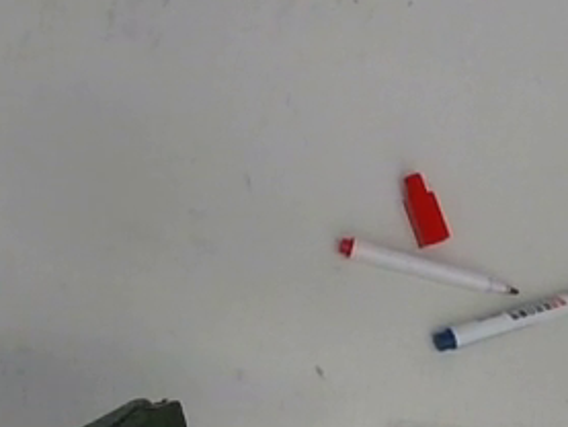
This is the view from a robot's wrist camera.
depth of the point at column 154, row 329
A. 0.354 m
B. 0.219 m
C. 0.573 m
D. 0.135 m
A
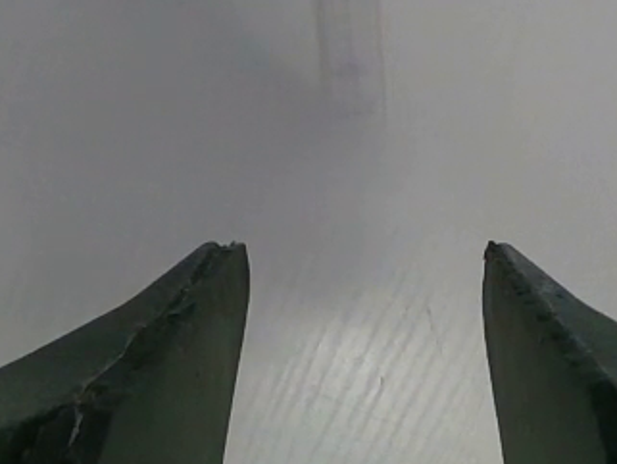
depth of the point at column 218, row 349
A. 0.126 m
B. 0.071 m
A
